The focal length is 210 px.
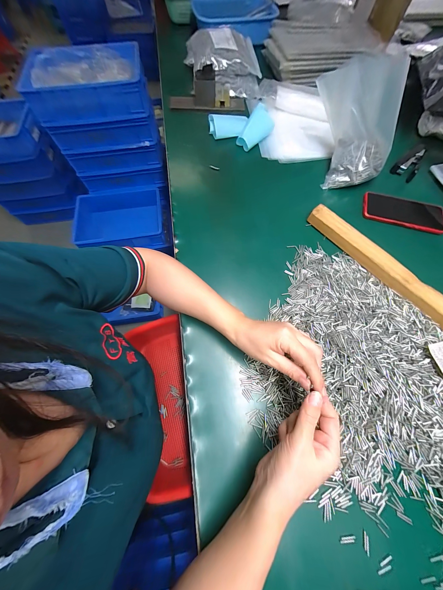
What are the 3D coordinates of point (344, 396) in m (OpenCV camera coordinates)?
(0.180, 0.149, 0.303)

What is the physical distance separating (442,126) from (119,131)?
1.060m

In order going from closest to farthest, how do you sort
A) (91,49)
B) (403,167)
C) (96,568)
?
(96,568)
(403,167)
(91,49)

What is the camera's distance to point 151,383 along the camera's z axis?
308 millimetres

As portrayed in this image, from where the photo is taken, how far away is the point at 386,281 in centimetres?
38.7

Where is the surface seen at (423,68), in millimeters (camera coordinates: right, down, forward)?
(587, -660, 605)

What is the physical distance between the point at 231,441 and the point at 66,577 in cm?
19.4

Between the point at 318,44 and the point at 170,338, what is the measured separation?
0.950 meters

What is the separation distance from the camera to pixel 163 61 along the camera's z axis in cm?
83.9

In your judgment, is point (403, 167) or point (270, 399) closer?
point (270, 399)

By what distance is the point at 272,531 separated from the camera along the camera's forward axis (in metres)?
0.196

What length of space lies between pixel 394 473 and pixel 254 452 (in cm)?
19.1

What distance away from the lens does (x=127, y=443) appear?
0.736ft

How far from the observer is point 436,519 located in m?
0.264

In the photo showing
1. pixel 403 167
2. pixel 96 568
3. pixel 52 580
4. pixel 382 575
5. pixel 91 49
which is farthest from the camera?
pixel 91 49

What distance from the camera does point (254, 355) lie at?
0.274 meters

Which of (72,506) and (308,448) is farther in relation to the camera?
(308,448)

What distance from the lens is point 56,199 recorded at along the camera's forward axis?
120.4cm

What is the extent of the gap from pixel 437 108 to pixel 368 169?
287 millimetres

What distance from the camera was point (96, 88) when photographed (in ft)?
2.412

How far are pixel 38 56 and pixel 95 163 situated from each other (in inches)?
13.79

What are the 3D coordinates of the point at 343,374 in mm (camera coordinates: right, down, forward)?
(186, 121, 317)
